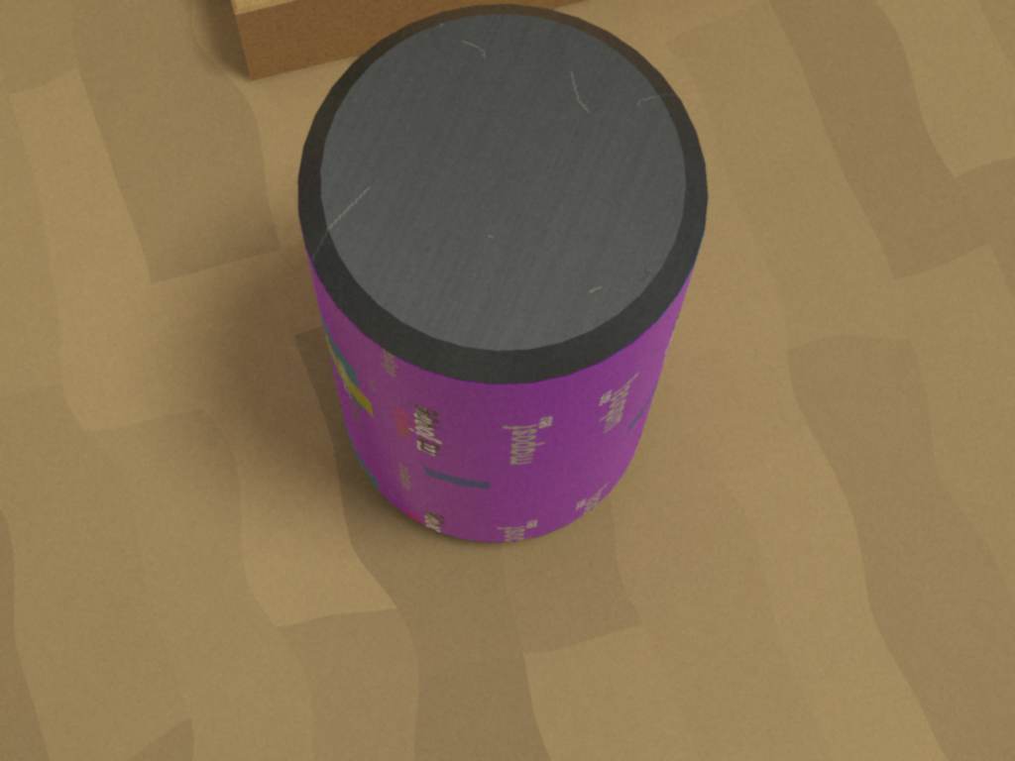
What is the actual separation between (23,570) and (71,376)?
0.044 meters

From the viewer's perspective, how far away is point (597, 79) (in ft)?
1.000

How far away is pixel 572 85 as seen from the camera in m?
0.304

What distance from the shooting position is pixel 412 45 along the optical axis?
306mm

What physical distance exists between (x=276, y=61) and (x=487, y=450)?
5.54 inches

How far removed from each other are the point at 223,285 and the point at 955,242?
16.6 cm

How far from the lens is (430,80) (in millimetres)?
304

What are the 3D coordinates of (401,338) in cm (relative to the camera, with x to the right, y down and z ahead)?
(-1.6, -0.7, 29.3)

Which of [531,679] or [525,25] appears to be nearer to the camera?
[525,25]

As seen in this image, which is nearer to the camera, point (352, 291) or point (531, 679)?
point (352, 291)

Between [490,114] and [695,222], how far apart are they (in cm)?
3.7

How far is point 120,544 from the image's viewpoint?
0.405m

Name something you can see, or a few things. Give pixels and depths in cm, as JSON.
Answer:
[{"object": "can", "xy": [500, 261], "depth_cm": 29.5}]

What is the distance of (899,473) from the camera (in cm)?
41.2

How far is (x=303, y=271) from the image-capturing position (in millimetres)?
424

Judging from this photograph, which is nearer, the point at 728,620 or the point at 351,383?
the point at 351,383

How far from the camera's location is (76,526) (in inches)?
15.97

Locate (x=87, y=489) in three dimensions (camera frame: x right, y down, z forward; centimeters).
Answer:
(-9.1, 2.3, 40.8)
